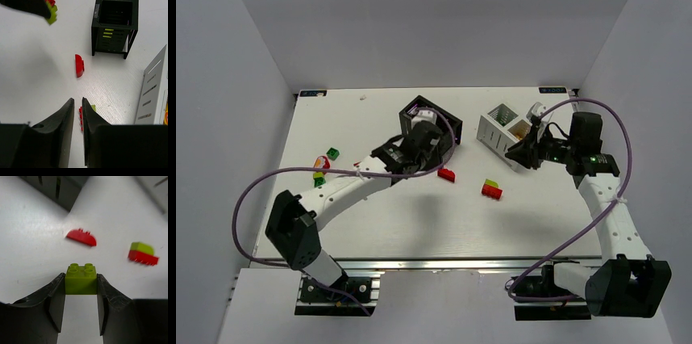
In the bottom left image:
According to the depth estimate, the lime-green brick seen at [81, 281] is 13 centimeters from the camera.
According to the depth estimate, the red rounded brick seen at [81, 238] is 28 centimeters from the camera.
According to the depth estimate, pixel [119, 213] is 32 centimeters from the camera.
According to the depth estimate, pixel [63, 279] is 13 centimeters from the camera.
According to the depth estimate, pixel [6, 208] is 27 centimeters from the camera.
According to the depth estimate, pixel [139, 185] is 33 centimeters from the camera.
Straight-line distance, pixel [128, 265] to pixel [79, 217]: 17 centimeters.
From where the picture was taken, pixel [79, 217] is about 30 centimeters away.
